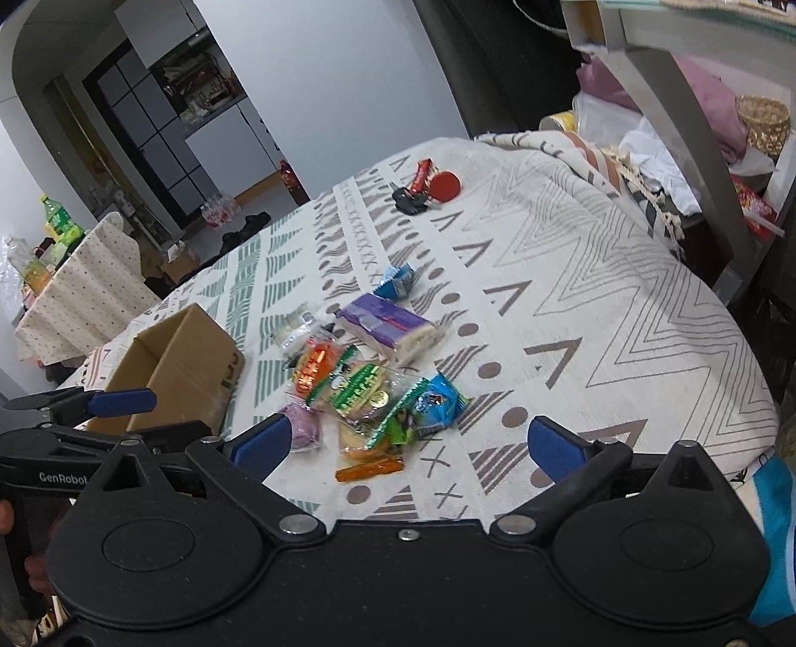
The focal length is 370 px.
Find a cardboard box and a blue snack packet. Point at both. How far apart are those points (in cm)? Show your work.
Cardboard box: at (192, 365), depth ≈ 34.3 cm
Blue snack packet: at (396, 281), depth ≈ 37.3 cm
Gap in the image plane ≈ 23.3 cm
Depth gap = 37.3 - 34.3 = 3.0 cm
Straight-line distance = √(gap in the image plane² + depth gap²) = √(23.3² + 3.0²) = 23.5 cm
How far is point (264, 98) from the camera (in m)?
1.25
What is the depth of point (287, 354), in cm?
37.6
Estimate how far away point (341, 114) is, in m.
1.39
